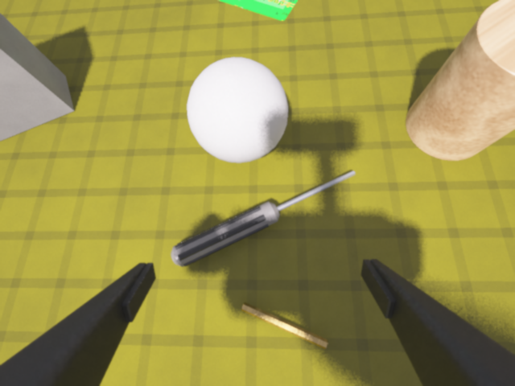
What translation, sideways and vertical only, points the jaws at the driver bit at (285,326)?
right 0.017 metres, down 0.063 metres
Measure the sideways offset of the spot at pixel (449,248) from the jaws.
right 0.125 metres
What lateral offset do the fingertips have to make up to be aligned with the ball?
left 0.011 metres
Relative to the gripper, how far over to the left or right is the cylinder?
right 0.114 metres
